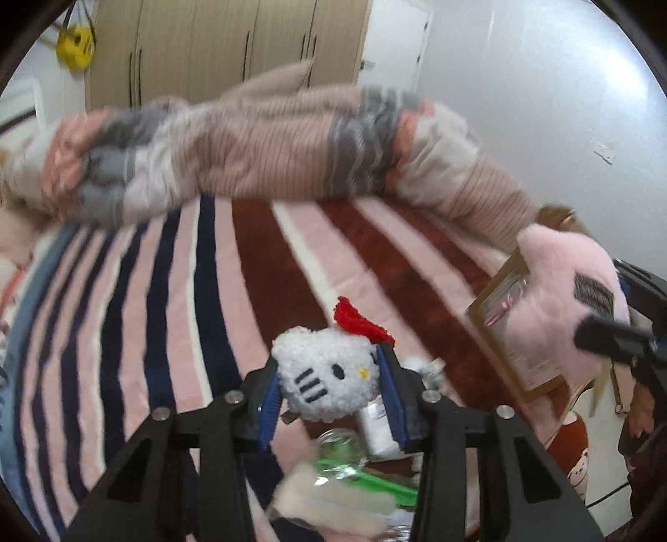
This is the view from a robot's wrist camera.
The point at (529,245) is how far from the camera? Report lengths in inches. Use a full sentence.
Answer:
The z-distance from the camera to the point at (529,245) is 4.0 inches.
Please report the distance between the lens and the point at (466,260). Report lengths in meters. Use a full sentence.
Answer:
In camera coordinates, the point at (466,260) has a depth of 0.390 meters.
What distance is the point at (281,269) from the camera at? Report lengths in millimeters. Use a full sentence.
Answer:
The distance between the lens and the point at (281,269) is 328 millimeters.
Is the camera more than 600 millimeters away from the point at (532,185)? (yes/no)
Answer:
Yes.
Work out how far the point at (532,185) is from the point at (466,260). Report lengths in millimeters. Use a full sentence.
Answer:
The distance separating the point at (532,185) and the point at (466,260) is roughly 1957 millimeters.
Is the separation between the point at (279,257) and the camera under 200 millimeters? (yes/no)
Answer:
No.
